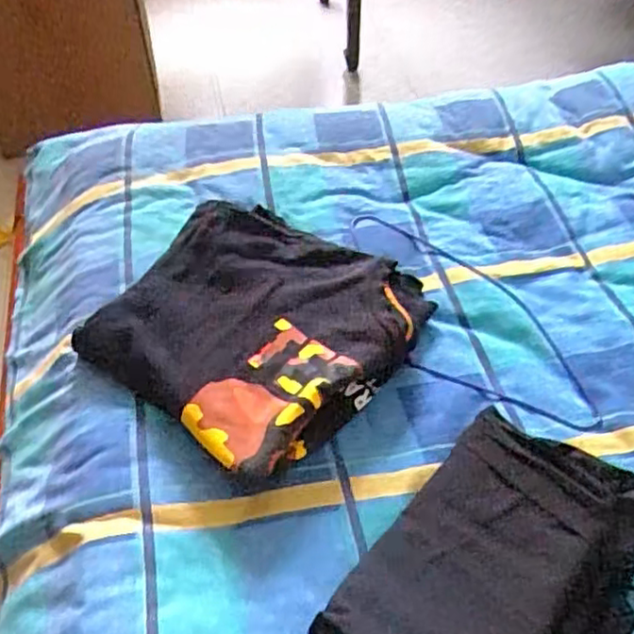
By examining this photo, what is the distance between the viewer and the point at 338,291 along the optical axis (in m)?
0.75

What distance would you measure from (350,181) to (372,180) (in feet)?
0.10

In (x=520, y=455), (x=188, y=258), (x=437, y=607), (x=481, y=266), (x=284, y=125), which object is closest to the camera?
(x=437, y=607)

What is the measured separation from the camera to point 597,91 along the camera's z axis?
3.740 feet

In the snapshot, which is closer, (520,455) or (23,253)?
(520,455)

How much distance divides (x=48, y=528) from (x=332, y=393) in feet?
0.97

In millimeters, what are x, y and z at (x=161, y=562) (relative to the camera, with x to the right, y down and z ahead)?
(-133, 211, 580)

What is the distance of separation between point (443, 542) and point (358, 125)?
25.16 inches

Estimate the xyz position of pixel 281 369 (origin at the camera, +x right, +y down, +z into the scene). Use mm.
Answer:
(-35, 52, 675)

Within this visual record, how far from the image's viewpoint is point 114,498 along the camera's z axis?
0.62m

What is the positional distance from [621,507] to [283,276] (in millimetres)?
408

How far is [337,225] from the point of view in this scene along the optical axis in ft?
2.90

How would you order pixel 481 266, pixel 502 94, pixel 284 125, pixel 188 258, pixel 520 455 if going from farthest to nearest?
pixel 502 94
pixel 284 125
pixel 481 266
pixel 188 258
pixel 520 455

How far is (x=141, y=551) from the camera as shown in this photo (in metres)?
0.58

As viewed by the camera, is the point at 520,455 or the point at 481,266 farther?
the point at 481,266

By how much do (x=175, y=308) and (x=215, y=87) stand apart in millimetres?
1499

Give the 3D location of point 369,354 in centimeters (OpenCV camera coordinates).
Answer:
(5.4, 3.8, 69.4)

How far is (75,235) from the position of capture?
885 mm

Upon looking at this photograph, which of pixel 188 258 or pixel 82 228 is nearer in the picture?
pixel 188 258

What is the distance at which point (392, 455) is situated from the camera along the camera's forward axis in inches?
26.34

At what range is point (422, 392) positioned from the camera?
0.72 meters

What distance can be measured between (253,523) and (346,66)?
1.92 meters

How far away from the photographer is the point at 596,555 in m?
0.56
